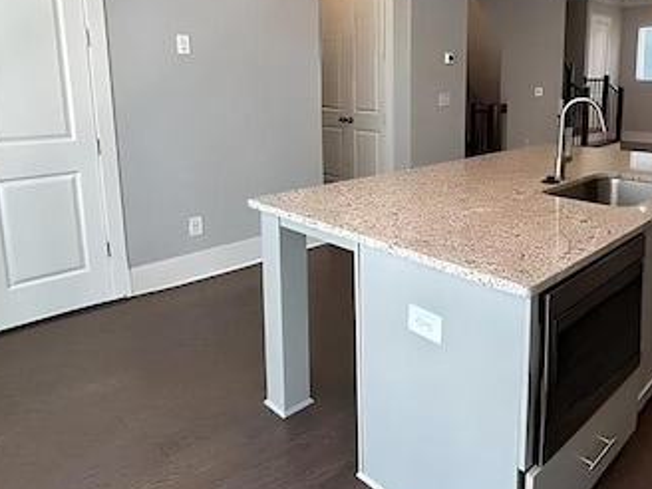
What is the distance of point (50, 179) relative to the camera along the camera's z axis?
3017 millimetres

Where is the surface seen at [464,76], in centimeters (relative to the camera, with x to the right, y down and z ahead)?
(127, -154, 460)

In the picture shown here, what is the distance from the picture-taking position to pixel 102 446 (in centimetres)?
221

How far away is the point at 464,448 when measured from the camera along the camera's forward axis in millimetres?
1478

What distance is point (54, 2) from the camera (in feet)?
9.15

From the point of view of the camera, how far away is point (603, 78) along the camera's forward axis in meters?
8.57

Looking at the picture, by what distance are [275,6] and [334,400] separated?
247cm

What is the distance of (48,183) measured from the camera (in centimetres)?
302

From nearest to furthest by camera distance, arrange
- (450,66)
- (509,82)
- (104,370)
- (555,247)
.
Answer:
(555,247) < (104,370) < (450,66) < (509,82)

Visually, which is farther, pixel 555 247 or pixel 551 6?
pixel 551 6

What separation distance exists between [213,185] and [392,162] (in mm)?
1597

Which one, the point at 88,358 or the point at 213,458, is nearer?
the point at 213,458

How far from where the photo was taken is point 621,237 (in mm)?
1407

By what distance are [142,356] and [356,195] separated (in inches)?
55.0

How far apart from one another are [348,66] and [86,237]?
8.43 feet

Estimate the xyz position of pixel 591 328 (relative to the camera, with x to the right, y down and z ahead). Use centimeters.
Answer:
(72, 23, 141)

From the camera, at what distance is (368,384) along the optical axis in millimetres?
1760

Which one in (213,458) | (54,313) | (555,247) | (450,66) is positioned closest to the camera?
(555,247)

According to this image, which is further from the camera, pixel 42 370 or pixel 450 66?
pixel 450 66

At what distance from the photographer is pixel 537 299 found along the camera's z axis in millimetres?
1211

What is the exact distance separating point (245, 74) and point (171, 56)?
460 mm

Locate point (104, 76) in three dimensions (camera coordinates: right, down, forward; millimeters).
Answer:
(-1149, -918, 3003)

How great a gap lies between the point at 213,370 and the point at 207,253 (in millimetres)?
1170
